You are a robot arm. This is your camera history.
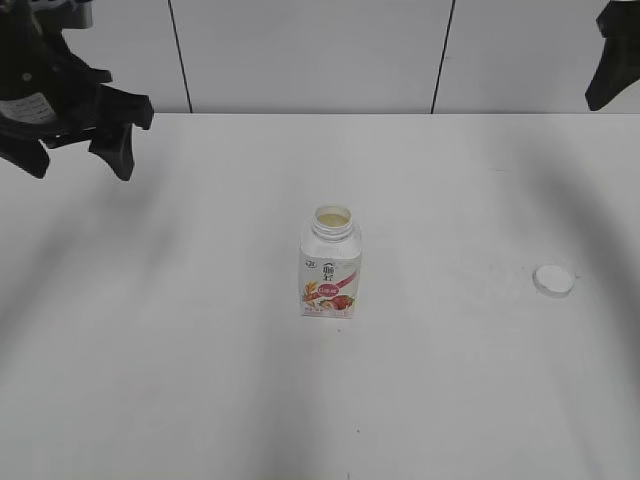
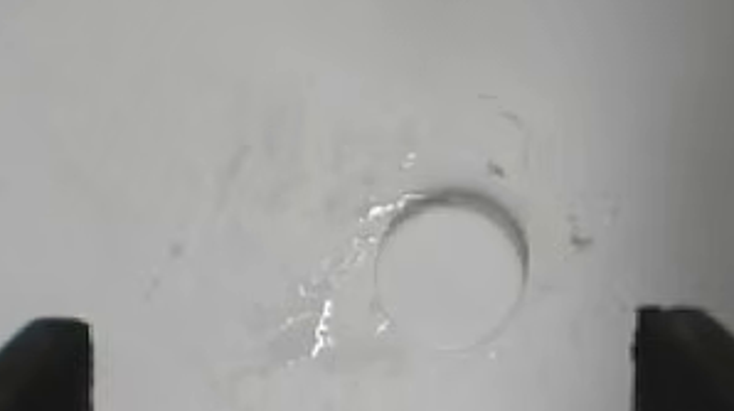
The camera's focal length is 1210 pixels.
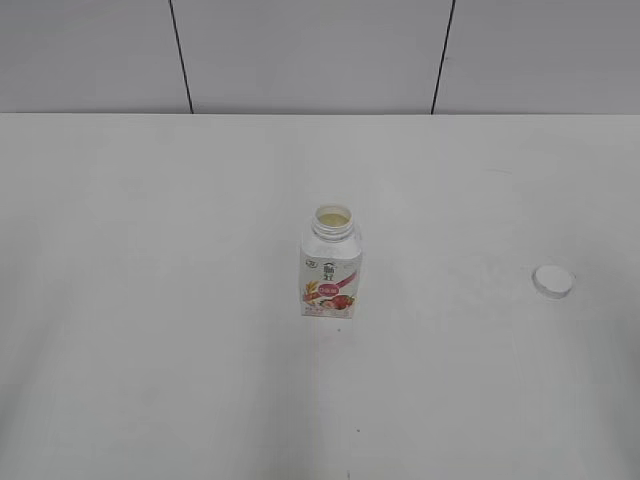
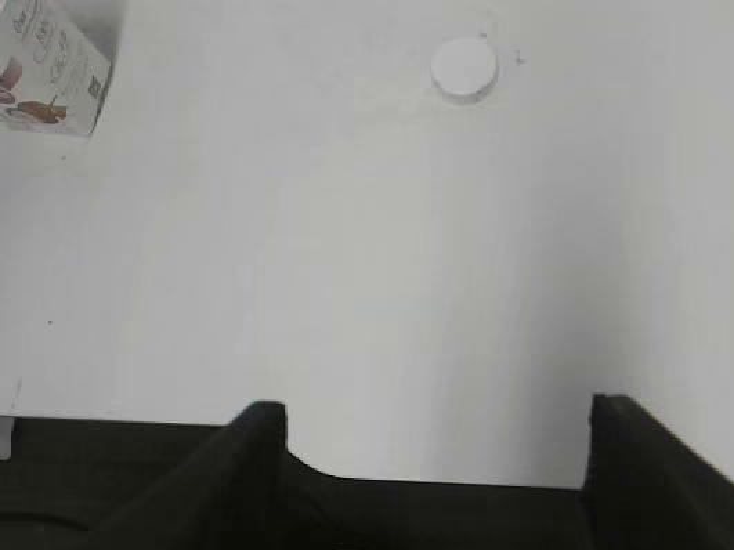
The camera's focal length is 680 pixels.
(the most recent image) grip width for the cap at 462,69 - 40mm
